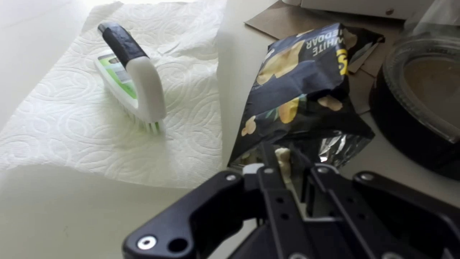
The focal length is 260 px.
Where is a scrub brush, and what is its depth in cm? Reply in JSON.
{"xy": [125, 67], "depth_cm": 19.6}
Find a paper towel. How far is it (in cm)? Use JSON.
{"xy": [70, 130], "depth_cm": 20.9}
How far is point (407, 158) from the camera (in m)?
0.243
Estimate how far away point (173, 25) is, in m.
0.335
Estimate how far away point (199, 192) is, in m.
0.109
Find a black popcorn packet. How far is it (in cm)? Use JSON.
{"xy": [300, 117], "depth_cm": 18.1}
